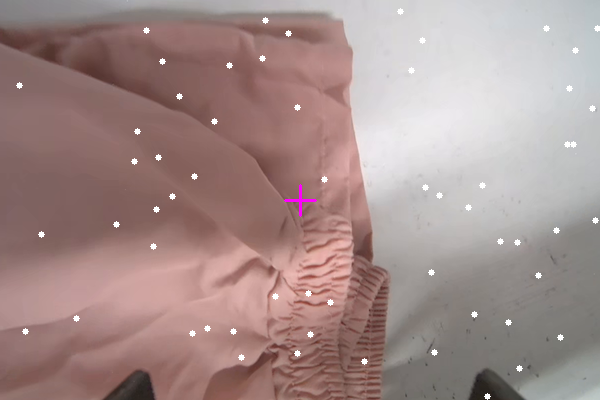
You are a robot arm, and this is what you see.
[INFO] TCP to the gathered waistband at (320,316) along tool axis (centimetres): 8.0
